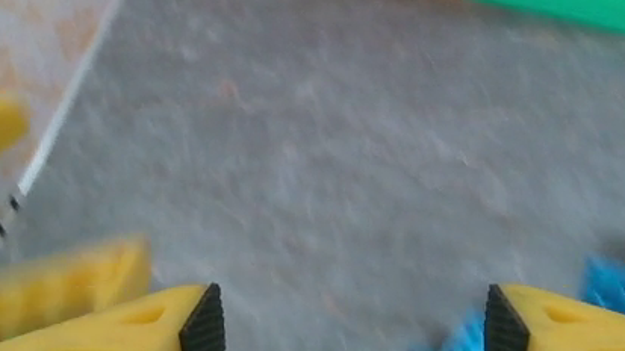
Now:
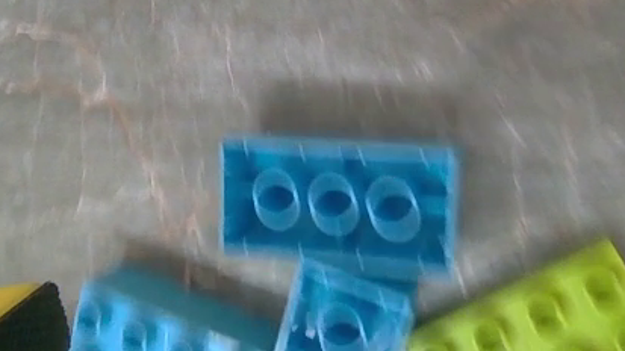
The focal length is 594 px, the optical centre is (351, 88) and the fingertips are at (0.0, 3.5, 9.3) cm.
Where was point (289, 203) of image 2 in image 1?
[622, 302]
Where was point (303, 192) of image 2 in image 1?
out of view
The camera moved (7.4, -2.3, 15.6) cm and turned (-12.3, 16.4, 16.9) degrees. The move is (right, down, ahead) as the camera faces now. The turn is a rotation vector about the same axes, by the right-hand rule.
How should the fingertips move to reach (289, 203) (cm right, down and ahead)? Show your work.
Match in image 1: (622, 302)
Lens distortion: small
Without the rotation = (622, 302) rotated by (12.3, -16.4, -16.9) degrees = (457, 102)
Parallax in x = 457 - 289 = 168 px
Pixels from centre = 457 - 351 = 106 px
Depth = (focal length * move right - pixels from centre * move ahead) / parallax = (594 * 7.4 - 106 * 15.6) / 168 = (4395.6 - 1653.6) / 168 = 2742 / 168 = 16.3 cm
Right of the camera = (x - centre x) * depth / focal length = (289 - 351) * 16.3 / 594 = -1.7 cm
Down from the camera = (y - centre y) * depth / focal length = (203 - 88) * 16.3 / 594 = 3.2 cm
From the fingertips = (right, down, depth) - fingertips = (-1.7, 3.2, 16.3) - (0.0, 3.5, 9.3) = (-1.7, -0.3, 7.0) cm
Would closing now pinch that exact spot? no
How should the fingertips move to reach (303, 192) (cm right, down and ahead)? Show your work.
Match in image 1: out of view, so can't triangulate
Depth by eye ~ 15.9 cm
Right of the camera = (x - centre x) * depth / focal length = (303 - 351) * 15.9 / 594 = -1.3 cm
Down from the camera = (y - centre y) * depth / focal length = (192 - 88) * 15.9 / 594 = 2.8 cm
From the fingertips = (right, down, depth) - fingertips = (-1.3, 2.8, 15.9) - (0.0, 3.5, 9.3) = (-1.3, -0.7, 6.6) cm
Would closing now pinch that exact spot? no
